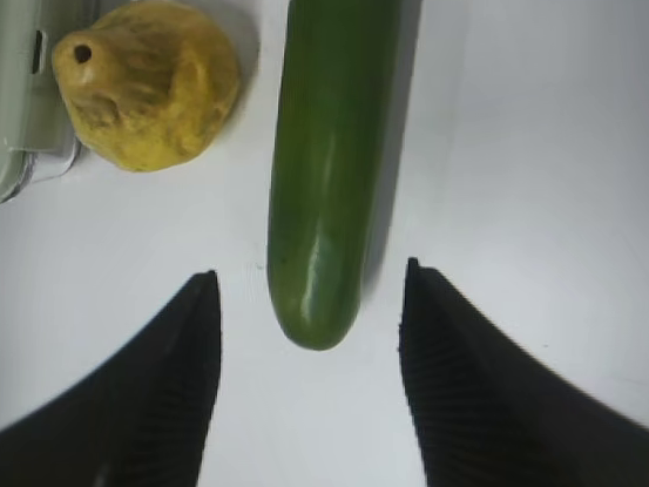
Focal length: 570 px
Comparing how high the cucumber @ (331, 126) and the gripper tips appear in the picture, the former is higher.
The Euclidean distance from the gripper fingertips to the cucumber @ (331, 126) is 94 mm.
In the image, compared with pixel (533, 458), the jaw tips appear higher.
